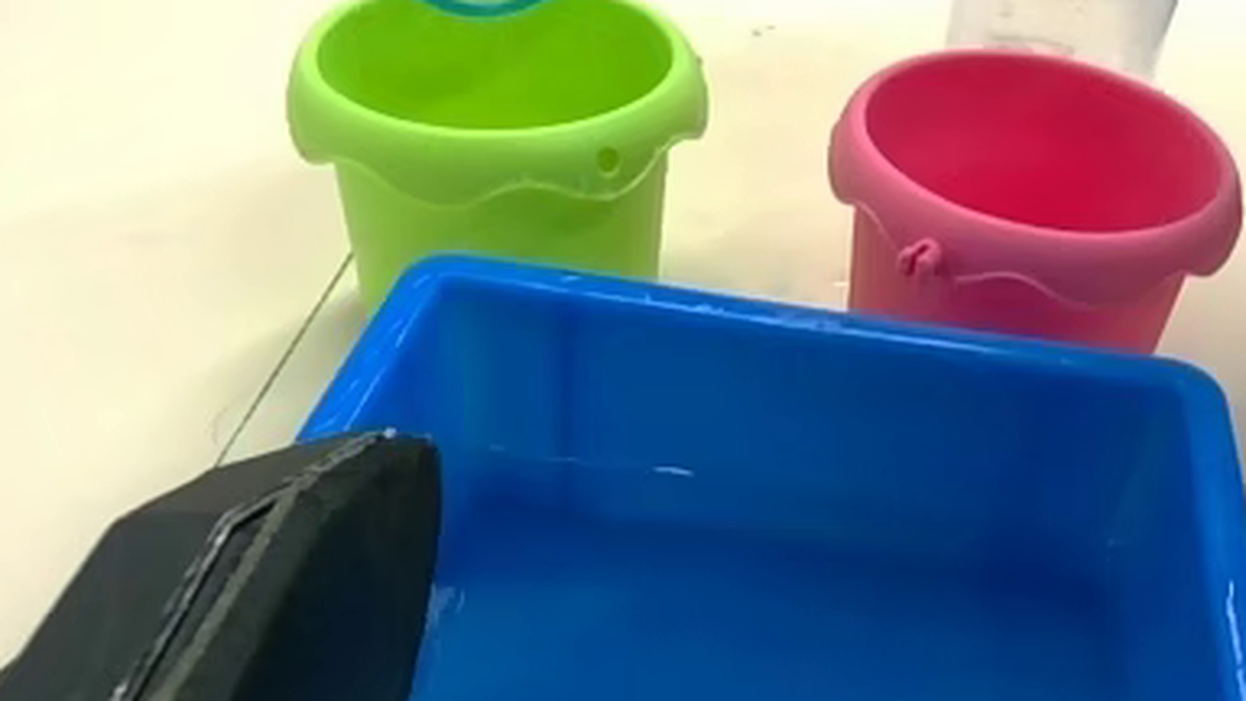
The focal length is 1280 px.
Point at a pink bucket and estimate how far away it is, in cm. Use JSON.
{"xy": [1033, 193], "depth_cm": 40.3}
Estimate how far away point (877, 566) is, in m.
0.312
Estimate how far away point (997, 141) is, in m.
0.392
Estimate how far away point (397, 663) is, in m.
0.087
